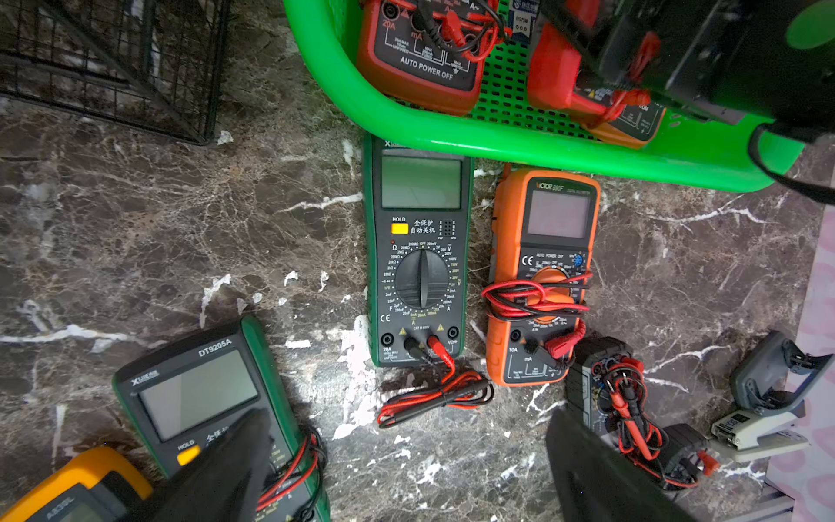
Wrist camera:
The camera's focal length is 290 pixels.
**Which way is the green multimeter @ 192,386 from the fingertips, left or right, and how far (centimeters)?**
left by 14.2 centimeters

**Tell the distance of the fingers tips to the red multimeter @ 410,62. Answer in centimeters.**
19.2 centimeters

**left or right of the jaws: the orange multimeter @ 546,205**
right

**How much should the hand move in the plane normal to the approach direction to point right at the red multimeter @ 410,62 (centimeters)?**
right by 0.2 centimeters; up by 10.9 centimeters

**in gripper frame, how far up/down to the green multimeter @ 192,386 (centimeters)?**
down by 6.9 centimeters

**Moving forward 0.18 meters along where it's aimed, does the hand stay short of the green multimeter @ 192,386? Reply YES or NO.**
NO

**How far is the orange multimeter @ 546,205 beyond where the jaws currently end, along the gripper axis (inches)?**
6.4 inches

